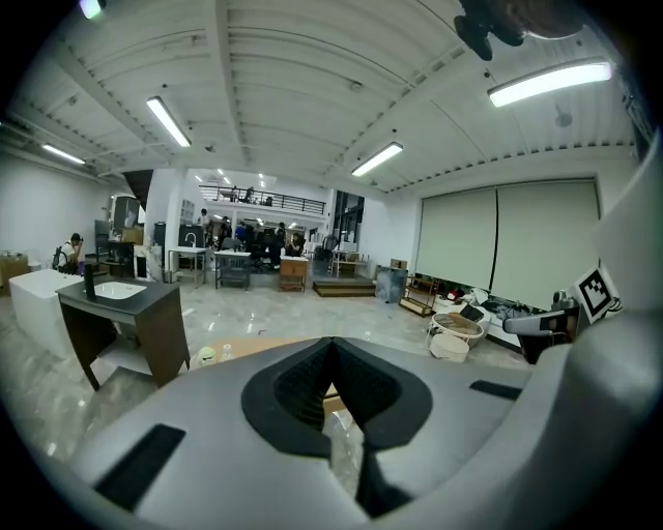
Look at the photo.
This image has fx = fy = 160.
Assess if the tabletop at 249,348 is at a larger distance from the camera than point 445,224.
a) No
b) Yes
a
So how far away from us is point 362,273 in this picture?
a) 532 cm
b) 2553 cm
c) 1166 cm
a
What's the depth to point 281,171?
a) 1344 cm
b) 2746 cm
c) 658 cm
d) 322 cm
d
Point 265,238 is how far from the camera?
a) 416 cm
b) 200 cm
a
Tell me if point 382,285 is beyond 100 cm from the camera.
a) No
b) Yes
b
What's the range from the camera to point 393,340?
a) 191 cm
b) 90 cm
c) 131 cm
a
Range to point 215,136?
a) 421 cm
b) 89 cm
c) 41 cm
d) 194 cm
d
